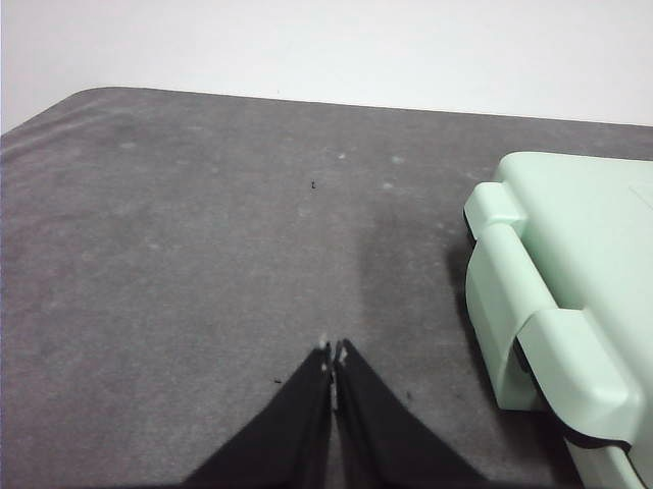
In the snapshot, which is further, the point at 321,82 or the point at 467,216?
the point at 321,82

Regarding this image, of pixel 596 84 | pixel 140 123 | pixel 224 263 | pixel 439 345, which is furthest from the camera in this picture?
pixel 596 84

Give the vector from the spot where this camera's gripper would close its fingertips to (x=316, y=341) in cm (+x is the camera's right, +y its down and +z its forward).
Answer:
(-1.2, 3.0, 16.0)

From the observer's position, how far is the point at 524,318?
21.2 cm

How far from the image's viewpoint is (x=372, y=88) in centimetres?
68.0

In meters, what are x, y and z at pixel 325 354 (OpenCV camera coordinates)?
(-0.002, 0.027, 0.115)

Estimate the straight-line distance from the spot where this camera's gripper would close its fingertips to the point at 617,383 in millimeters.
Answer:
114

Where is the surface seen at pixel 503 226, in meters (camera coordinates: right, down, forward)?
(0.099, -0.011, 0.270)

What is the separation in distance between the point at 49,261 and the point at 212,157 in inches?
8.23

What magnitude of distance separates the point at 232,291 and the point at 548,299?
19.6 centimetres

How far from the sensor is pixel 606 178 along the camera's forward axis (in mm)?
300

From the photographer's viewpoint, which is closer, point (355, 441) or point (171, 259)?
point (355, 441)

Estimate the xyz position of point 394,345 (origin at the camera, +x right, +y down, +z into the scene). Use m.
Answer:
(0.037, 0.062, 0.284)

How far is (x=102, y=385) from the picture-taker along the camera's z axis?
246 millimetres

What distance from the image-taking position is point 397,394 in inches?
10.02

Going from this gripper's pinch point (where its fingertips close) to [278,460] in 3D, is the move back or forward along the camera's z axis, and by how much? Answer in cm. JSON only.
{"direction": "back", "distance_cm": 5.2}

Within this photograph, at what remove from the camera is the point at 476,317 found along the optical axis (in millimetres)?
277

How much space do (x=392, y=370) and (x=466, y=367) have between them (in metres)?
0.045

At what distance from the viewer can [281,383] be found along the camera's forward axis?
255 mm

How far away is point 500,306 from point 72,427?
0.718 feet

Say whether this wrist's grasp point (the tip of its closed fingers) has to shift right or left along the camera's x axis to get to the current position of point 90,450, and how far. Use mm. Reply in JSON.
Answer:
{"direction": "left", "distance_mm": 114}

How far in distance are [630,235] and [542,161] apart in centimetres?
9.6

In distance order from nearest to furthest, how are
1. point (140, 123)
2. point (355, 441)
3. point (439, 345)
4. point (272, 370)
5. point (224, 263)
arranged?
point (355, 441) → point (272, 370) → point (439, 345) → point (224, 263) → point (140, 123)

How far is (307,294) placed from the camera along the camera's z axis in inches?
12.55

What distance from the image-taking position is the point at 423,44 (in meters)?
0.645

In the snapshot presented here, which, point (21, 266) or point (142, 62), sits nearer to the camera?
point (21, 266)

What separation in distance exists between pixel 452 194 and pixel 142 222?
290mm
